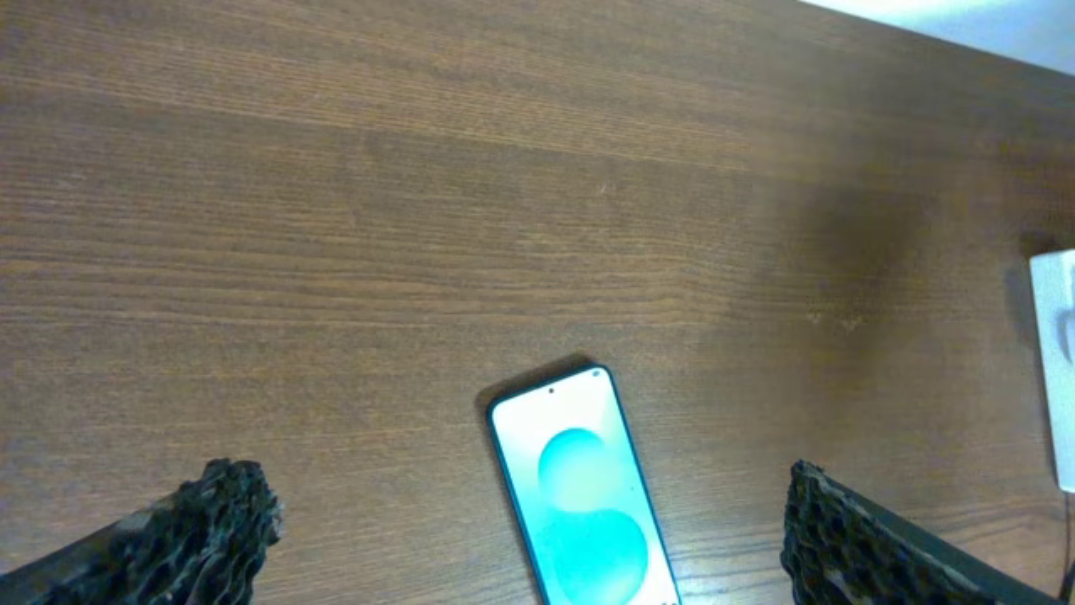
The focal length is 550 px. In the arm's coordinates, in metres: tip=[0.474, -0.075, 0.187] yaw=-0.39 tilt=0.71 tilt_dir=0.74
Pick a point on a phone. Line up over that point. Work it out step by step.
Phone: pixel (576, 486)
Where the gripper would land: (403, 432)
Gap right in the image ≈ 0.093 m
Gap up in the image ≈ -0.030 m
Image right, in the arm's axes = (cos(yaw), sin(yaw)) = (cos(-0.39), sin(-0.39)) = (0.925, -0.380)
Image up, in the arm's axes = (-sin(yaw), cos(yaw)) = (0.380, 0.925)
Move = gap right * image right + gap up * image up = 0.093 * (0.925, -0.380) + (-0.030) * (0.380, 0.925) = (0.075, -0.063) m
Goal = tip + move = (0.474, -0.075) + (0.075, -0.063) = (0.549, -0.138) m
Distance to move = sqrt(0.075^2 + (-0.063)^2) = 0.098 m
Lined up before moving (within 0.02 m)? 0.098 >= 0.02, so no
